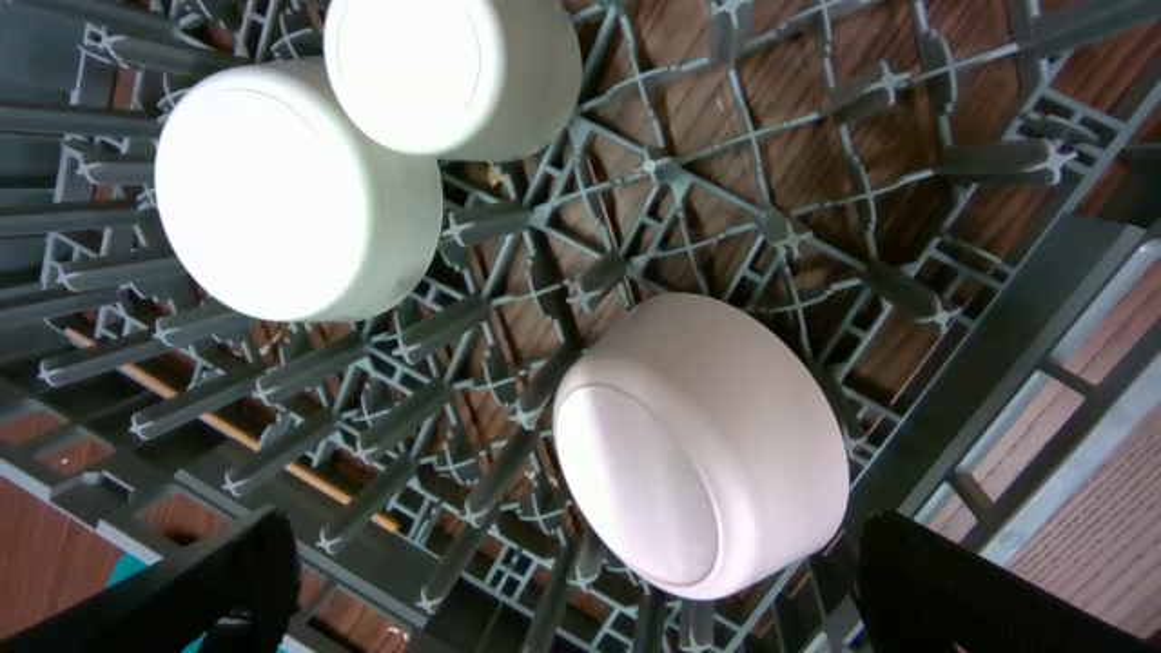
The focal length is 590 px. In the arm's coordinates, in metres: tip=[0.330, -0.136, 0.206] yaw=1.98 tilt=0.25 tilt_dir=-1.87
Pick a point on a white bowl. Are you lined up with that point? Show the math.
White bowl: at (303, 211)
Spot straight below the gripper: (644, 332)
Error right in the picture ~ -0.128 m
Error up in the picture ~ 0.041 m
Picture right, in the arm's axes = (cos(yaw), sin(yaw)) = (cos(1.98), sin(1.98)) = (-0.398, 0.917)
Picture up, in the arm's axes = (-sin(yaw), cos(yaw)) = (-0.917, -0.398)
Move = error right * picture right + error up * picture up = -0.128 * (-0.398, 0.917) + 0.041 * (-0.917, -0.398) = (0.013, -0.134) m
Goal = tip + move = (0.330, -0.136) + (0.013, -0.134) = (0.343, -0.270) m
Length of the move = sqrt(0.013**2 + (-0.134)**2) = 0.135 m
Lined up (within 0.02 m)? 0.135 >= 0.02, so no
